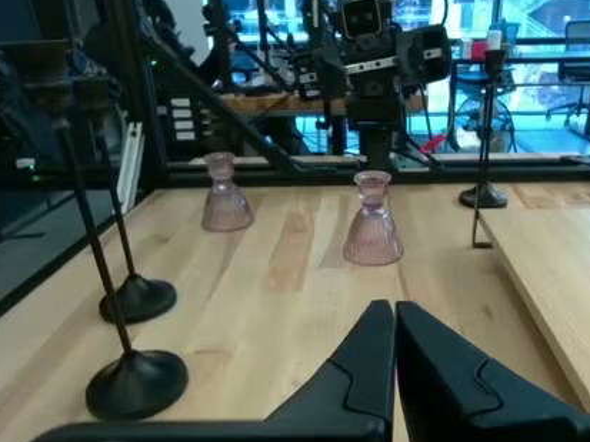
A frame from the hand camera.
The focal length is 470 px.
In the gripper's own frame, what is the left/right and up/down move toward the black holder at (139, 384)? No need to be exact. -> left by 6 in, down by 6 in
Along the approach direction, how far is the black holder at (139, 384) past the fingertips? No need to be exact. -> 7 in
